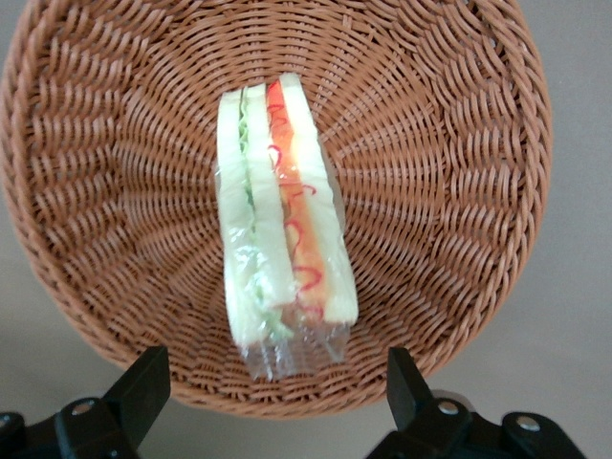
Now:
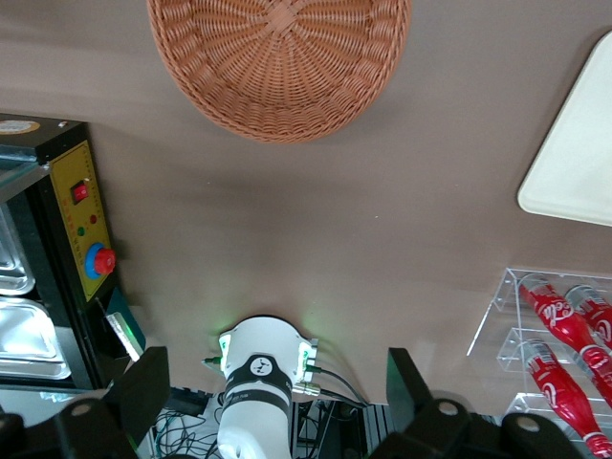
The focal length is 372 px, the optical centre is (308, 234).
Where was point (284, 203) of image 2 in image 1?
out of view
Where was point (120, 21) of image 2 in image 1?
out of view
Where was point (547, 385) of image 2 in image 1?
out of view
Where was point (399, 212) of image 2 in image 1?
out of view
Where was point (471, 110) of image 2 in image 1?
[578, 402]
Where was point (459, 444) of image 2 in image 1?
on the gripper
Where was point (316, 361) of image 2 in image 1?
out of view
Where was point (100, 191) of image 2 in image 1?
out of view
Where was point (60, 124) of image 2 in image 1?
out of view
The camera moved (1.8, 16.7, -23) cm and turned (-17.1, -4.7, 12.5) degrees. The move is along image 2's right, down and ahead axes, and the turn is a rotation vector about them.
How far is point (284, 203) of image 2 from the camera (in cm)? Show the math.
Match in image 1: out of view, so can't triangulate
Estimated depth: about 59.9 cm
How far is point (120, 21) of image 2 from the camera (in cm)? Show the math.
Match in image 1: out of view, so can't triangulate
Estimated depth: about 46.4 cm
